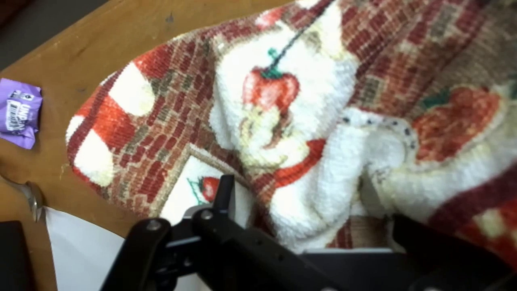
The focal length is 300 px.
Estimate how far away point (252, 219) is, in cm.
14.7
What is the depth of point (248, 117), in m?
0.128
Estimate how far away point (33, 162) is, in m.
0.353
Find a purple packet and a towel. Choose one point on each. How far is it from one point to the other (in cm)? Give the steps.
Purple packet: pixel (20, 94), depth ~ 31.1 cm
Towel: pixel (336, 99), depth ~ 11.7 cm
Gap across the image ~ 28.4 cm
Depth gap = 31.1 - 11.7 = 19.4 cm
Straight-line distance = sqrt(gap across the image**2 + depth gap**2) = sqrt(28.4**2 + 19.4**2) = 34.4 cm
